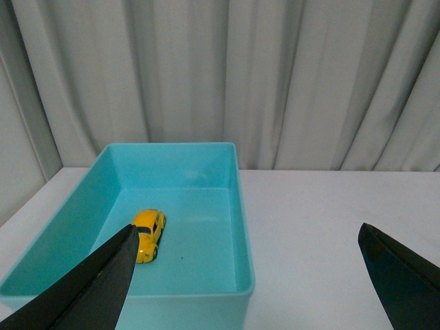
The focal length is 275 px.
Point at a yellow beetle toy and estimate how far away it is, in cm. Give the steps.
Pixel: (149, 234)
Edge pixels: (148, 209), (148, 261)
Apparent size = 261 − 209 = 52 px
Actual size ≈ 7.7 cm
Depth = focal length × actual size / apparent size = 275 × 7.7 / 52 = 40.7 cm
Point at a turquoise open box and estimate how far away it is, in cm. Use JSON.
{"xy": [244, 227], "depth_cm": 29.9}
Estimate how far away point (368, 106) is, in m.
0.515
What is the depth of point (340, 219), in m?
0.492
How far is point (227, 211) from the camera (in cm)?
49.7
